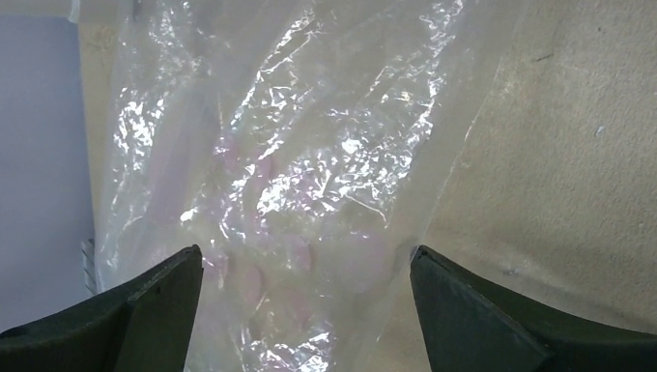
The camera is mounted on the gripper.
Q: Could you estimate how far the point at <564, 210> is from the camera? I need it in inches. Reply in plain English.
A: The point at <564, 210> is at a depth of 5.7 in.
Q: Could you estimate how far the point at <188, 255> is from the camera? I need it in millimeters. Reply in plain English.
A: In this image, the depth of the point at <188, 255> is roughly 129 mm.
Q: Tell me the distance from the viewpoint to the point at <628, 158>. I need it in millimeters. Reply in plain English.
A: The range from the camera to the point at <628, 158> is 131 mm.
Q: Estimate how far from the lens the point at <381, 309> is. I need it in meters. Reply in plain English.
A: The point at <381, 309> sits 0.210 m from the camera.
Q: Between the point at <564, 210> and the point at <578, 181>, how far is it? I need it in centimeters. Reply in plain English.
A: The real-world distance between the point at <578, 181> and the point at <564, 210> is approximately 1.1 cm.
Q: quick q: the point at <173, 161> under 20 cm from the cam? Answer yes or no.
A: no
